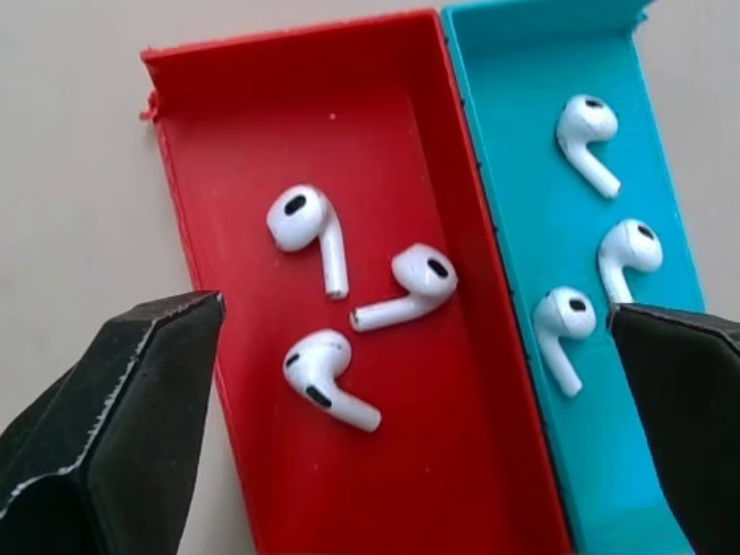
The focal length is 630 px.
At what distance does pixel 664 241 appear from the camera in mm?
191

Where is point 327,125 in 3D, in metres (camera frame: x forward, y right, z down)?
(0.177, -0.012, -0.043)

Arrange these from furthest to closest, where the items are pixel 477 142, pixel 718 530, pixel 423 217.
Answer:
1. pixel 423 217
2. pixel 477 142
3. pixel 718 530

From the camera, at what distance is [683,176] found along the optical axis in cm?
19.7

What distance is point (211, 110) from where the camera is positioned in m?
0.168

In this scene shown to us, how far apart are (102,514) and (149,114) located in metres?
0.128

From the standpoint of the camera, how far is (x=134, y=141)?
0.169 m

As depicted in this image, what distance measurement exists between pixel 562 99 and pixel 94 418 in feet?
0.552

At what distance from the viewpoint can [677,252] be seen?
19.1 centimetres

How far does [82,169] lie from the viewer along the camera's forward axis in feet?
0.545

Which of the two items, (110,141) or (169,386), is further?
(110,141)

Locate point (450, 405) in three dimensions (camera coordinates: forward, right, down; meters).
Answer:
(0.174, 0.022, 0.036)

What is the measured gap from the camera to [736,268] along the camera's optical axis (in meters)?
0.196

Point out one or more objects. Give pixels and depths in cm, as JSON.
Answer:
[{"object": "red tray", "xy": [206, 117], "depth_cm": 16.9}, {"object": "teal tray", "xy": [509, 85], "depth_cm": 18.7}]

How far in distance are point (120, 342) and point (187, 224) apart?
0.329 ft

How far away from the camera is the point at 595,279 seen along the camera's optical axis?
0.185 metres

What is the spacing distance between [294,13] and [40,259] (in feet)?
0.319
